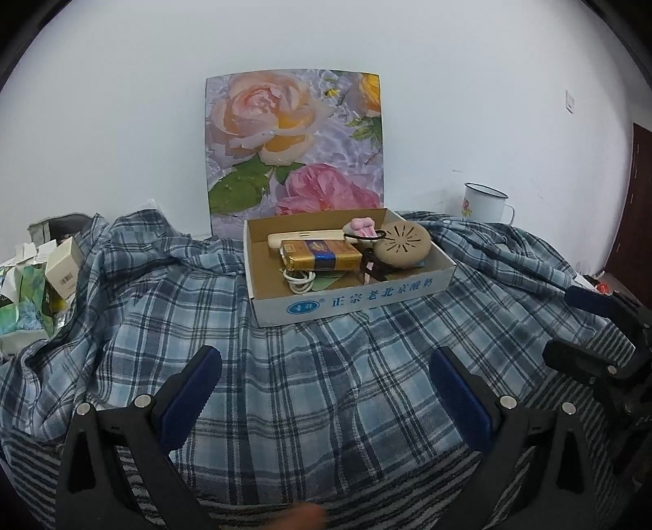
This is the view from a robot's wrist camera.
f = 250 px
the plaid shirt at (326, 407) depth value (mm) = 173
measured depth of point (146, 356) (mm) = 192
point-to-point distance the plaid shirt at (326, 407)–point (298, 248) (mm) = 174
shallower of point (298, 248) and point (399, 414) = point (399, 414)
